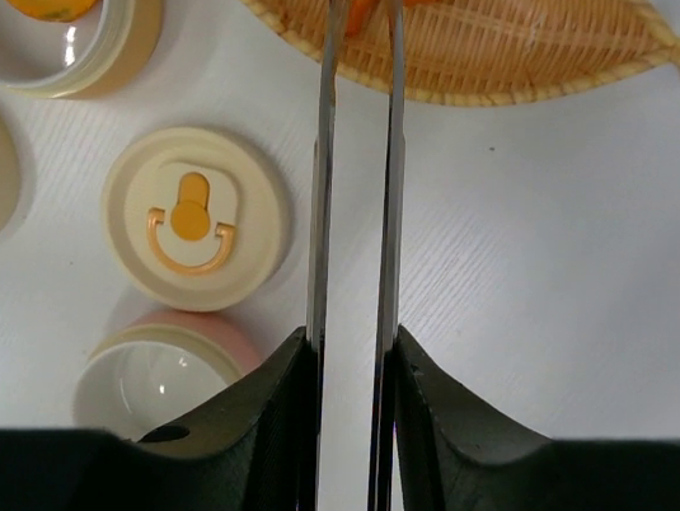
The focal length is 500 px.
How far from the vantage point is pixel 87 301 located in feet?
1.151

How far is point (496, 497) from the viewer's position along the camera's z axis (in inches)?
1.85

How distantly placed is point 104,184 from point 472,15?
0.238 meters

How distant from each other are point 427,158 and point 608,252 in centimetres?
12.7

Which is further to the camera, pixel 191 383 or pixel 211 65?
pixel 191 383

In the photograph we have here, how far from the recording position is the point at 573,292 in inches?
12.19

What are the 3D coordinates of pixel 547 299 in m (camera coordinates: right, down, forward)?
(0.133, 0.028, 0.313)

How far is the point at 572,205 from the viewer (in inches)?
11.70

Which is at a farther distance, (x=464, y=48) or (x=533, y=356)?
(x=533, y=356)

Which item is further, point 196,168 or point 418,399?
point 196,168

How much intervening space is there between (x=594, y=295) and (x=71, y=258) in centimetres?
34.6

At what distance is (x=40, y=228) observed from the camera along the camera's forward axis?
0.341 meters

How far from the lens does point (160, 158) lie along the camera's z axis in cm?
30.7

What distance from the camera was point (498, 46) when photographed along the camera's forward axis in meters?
0.275

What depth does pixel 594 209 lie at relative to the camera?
29.6 centimetres

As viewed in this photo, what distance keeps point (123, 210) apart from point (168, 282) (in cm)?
5.3

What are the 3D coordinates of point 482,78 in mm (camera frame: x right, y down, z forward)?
(78, -97, 269)
